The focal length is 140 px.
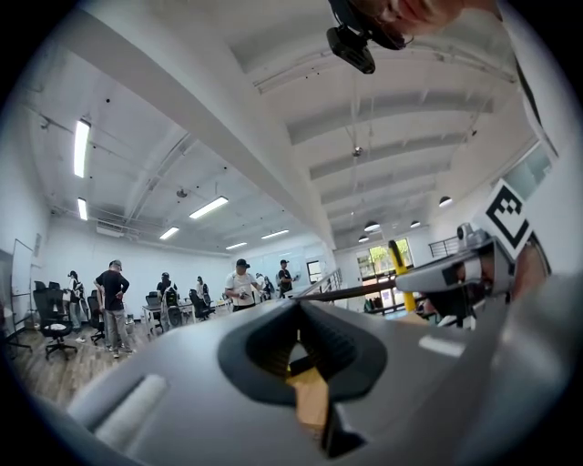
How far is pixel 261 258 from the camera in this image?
582.1 centimetres

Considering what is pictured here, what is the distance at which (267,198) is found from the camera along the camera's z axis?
416.0 centimetres

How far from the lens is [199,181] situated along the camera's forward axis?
2770mm

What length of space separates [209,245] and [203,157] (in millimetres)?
4183

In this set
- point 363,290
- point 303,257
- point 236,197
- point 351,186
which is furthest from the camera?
point 303,257

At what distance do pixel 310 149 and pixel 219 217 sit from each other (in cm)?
376.6

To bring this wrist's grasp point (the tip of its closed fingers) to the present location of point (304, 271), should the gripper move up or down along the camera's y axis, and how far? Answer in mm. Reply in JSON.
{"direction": "down", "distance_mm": 1478}

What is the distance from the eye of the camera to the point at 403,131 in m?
2.363

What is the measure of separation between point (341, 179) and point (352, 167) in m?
0.683

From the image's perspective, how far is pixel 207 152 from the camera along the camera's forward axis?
84.20 inches

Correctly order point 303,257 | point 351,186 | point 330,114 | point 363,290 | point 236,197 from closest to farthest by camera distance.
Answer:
point 363,290 < point 330,114 < point 236,197 < point 351,186 < point 303,257

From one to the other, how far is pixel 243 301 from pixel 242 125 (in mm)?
2413

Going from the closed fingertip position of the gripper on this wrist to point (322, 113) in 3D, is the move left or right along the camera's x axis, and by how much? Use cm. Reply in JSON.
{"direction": "right", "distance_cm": 47.6}

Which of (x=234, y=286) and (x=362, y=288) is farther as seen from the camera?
(x=234, y=286)

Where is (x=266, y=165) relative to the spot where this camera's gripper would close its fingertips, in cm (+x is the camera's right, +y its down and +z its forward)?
(-25.8, -66.6, 104.1)

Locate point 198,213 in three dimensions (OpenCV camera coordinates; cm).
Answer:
(-209.3, -43.0, 262.9)

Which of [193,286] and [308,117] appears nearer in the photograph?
[308,117]

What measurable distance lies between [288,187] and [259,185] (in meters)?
0.403

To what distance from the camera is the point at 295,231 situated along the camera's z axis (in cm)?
578.6

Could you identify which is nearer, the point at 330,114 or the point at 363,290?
the point at 363,290

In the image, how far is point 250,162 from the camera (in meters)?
1.035

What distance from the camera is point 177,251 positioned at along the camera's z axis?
415.9 cm

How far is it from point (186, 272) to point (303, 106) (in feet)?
19.914

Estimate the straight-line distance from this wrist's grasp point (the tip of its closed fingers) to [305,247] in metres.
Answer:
5.557

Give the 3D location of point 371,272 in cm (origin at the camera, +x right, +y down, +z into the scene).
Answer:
(312.7, 161.2, 507.4)

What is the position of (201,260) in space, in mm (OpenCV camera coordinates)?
(-3780, 1133, 4959)

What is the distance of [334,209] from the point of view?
5.513 meters
